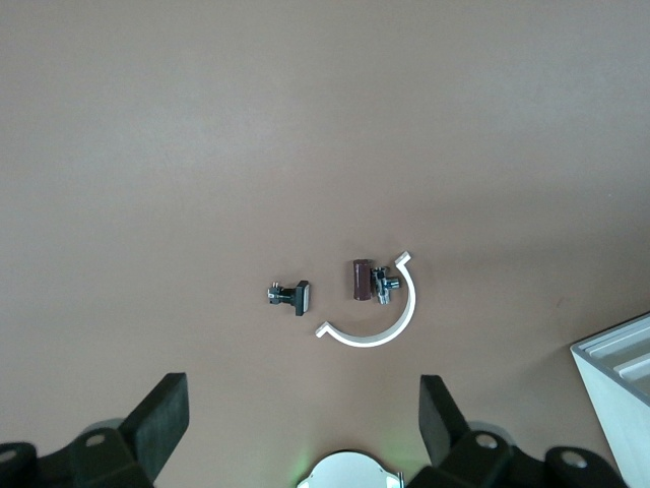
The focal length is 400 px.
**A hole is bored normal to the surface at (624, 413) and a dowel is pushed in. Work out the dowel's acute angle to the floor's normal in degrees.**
89

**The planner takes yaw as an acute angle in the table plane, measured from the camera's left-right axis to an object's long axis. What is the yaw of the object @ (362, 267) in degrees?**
89

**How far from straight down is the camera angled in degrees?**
12

